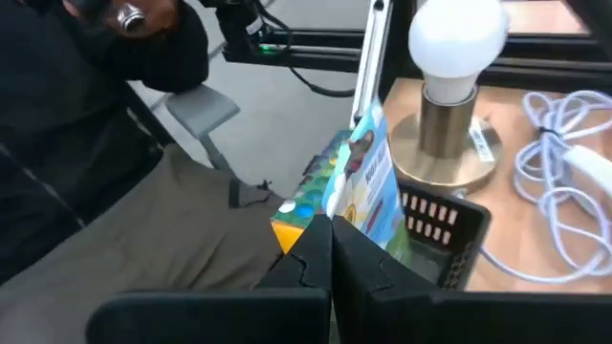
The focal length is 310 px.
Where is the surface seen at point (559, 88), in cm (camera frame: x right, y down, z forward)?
(25.2, -8.4, 30.1)

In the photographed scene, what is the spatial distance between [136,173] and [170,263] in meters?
0.22

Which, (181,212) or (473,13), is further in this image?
(181,212)

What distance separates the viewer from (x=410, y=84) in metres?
0.37

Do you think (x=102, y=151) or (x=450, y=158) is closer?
(x=450, y=158)

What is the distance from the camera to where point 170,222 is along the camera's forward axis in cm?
57.0

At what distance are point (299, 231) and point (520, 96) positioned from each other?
319mm

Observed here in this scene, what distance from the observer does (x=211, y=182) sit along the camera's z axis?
2.021 feet

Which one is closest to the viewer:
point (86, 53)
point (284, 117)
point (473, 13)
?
point (473, 13)

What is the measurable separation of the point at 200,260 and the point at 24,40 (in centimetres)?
45.2

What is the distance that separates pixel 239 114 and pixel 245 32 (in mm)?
1333

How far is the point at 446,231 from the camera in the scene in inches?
8.89

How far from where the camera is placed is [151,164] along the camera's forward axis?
67.0cm

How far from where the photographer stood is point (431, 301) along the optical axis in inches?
1.45

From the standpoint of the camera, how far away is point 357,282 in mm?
66

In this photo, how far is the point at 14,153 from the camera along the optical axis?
1.658 feet

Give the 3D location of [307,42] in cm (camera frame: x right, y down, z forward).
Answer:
(0.6, -19.7, 46.4)
